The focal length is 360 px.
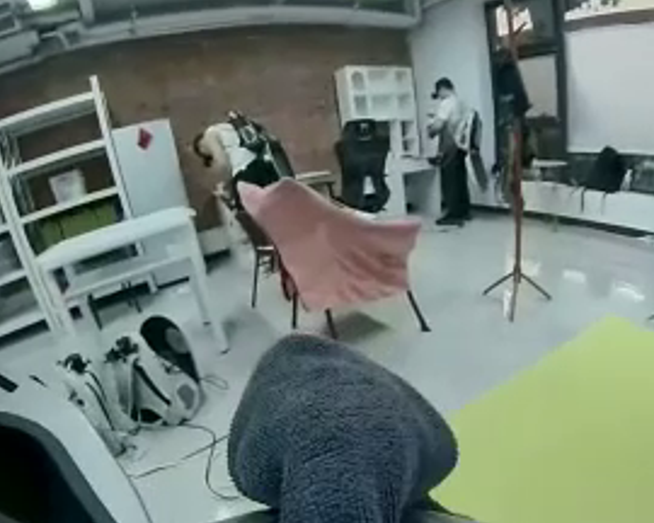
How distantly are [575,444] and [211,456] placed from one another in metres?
1.354

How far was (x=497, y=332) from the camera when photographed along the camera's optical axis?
1.748 metres

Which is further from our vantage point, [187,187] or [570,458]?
[187,187]

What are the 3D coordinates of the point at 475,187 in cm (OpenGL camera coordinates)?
(176.7, 92.7, -425.4)

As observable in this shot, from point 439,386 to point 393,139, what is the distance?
3.918 metres

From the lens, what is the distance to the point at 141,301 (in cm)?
315.8

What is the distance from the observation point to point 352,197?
3577 mm

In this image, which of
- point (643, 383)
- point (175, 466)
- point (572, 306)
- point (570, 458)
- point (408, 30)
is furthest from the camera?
point (408, 30)

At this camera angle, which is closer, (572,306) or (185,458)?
(185,458)

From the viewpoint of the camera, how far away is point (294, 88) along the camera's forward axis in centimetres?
422.8

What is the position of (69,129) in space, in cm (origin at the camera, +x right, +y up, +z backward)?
(-252.6, 138.5, -324.7)

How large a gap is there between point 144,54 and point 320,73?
1975 millimetres

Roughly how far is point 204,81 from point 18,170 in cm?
204.3

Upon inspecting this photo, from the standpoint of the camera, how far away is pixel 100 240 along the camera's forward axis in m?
1.669

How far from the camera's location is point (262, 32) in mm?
3953

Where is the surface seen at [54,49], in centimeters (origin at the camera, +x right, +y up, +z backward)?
(-255.9, 211.0, -293.5)

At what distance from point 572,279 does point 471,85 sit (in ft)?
9.737

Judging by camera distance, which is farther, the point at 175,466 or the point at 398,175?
the point at 398,175

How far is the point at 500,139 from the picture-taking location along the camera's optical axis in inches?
161.47

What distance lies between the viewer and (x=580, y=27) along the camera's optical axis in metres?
3.068

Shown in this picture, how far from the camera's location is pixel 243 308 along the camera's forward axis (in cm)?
258.5

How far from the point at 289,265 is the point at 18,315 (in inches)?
118.31

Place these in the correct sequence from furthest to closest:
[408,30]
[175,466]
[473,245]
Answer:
1. [408,30]
2. [473,245]
3. [175,466]
